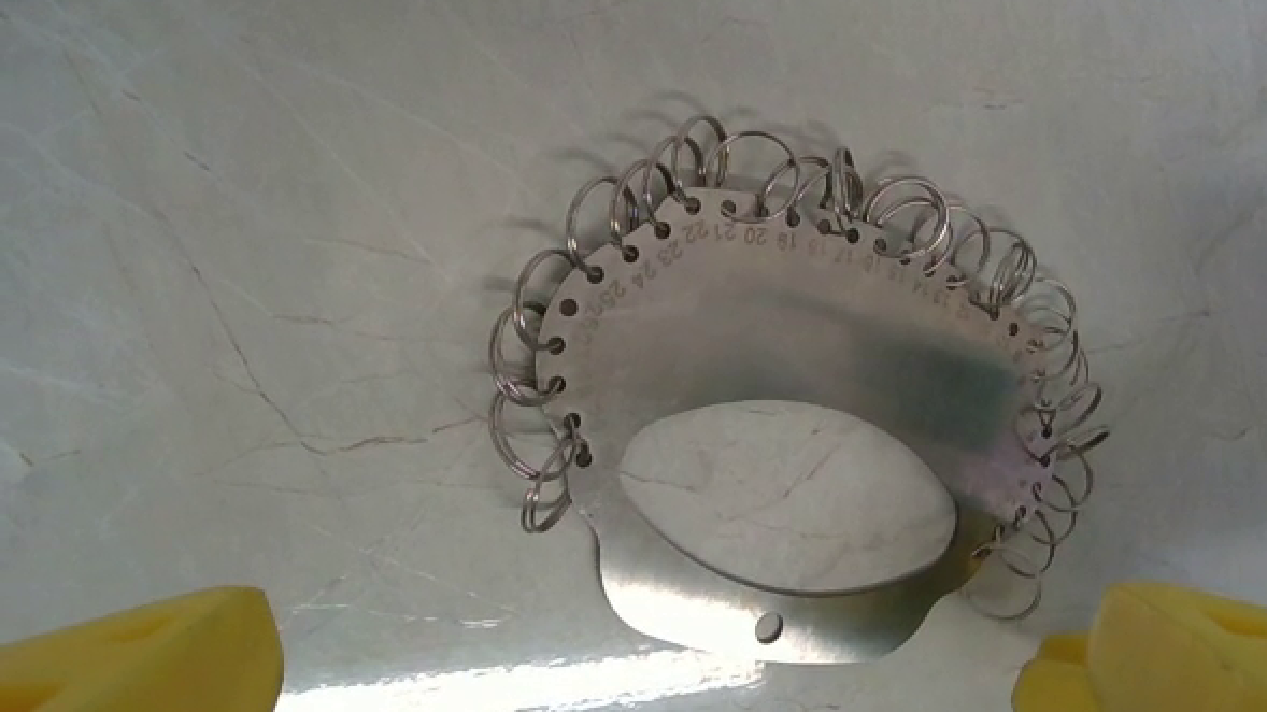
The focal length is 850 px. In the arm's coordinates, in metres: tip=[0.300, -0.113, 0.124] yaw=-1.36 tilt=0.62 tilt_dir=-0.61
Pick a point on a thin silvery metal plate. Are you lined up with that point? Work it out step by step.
Thin silvery metal plate: at (723, 312)
Spot straight below the gripper: (456, 453)
Gap right in the picture ~ 0.067 m
Gap up in the picture ~ 0.030 m
Picture right, in the arm's axes = (cos(yaw), sin(yaw)) = (cos(-1.36), sin(-1.36)) = (0.209, -0.978)
Picture up, in the arm's axes = (-sin(yaw), cos(yaw)) = (0.978, 0.209)
Move = gap right * picture right + gap up * picture up = 0.067 * (0.209, -0.978) + 0.030 * (0.978, 0.209) = (0.043, -0.059) m
Goal = tip + move = (0.300, -0.113) + (0.043, -0.059) = (0.343, -0.172) m
Length of the move = sqrt(0.043**2 + (-0.059)**2) = 0.073 m
Lined up (within 0.02 m)? 0.073 >= 0.02, so no
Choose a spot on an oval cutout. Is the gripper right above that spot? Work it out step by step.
Oval cutout: at (790, 495)
Spot straight below the gripper: (456, 453)
Gap right in the picture ~ 0.089 m
Gap up in the picture ~ -0.021 m
Picture right, in the arm's axes = (cos(yaw), sin(yaw)) = (cos(-1.36), sin(-1.36)) = (0.209, -0.978)
Picture up, in the arm's axes = (-sin(yaw), cos(yaw)) = (0.978, 0.209)
Move = gap right * picture right + gap up * picture up = 0.089 * (0.209, -0.978) + (-0.021) * (0.978, 0.209) = (-0.002, -0.091) m
Goal = tip + move = (0.300, -0.113) + (-0.002, -0.091) = (0.298, -0.204) m
Length of the move = sqrt((-0.002)**2 + (-0.091)**2) = 0.091 m
Lined up (within 0.02 m)? 0.091 >= 0.02, so no
